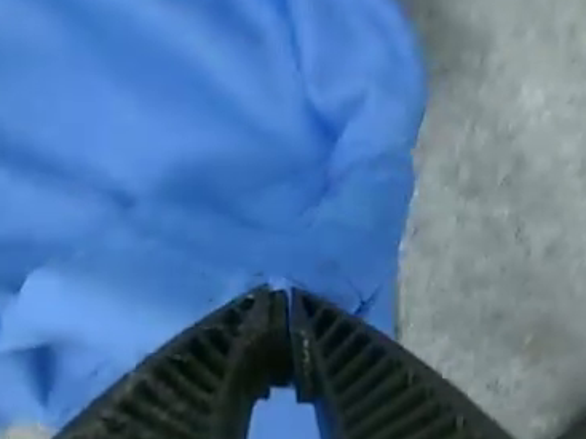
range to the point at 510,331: 267 millimeters.
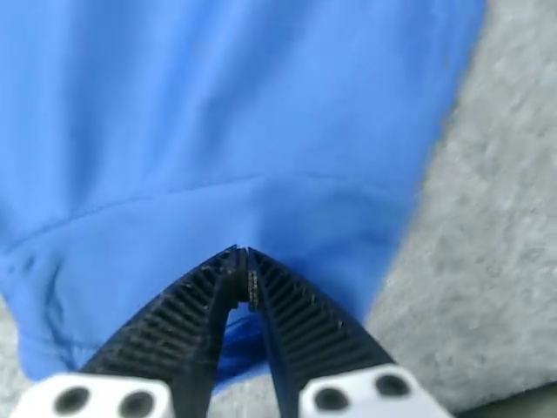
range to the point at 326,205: 133 millimeters.
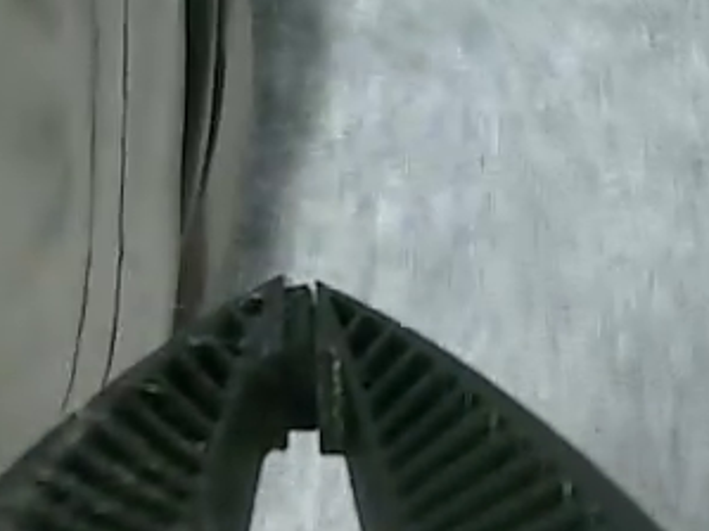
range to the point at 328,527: 261 millimeters.
